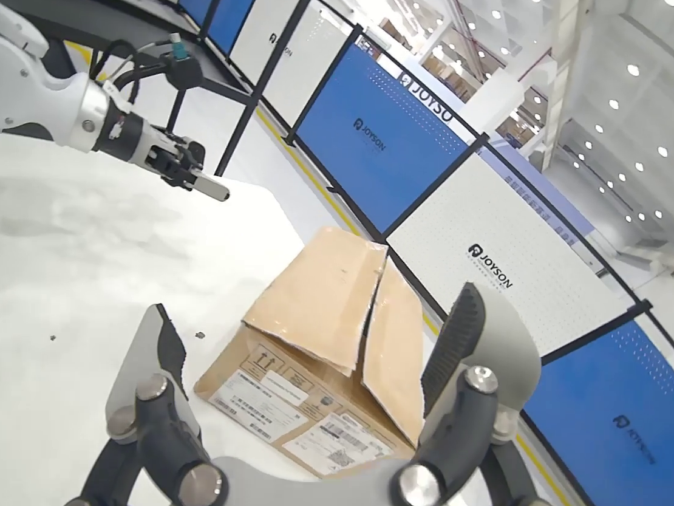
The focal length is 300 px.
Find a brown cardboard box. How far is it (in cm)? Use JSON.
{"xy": [339, 400], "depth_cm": 30.1}
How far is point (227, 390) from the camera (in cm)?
34.7
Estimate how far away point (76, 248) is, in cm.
39.3
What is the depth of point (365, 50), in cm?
247.1
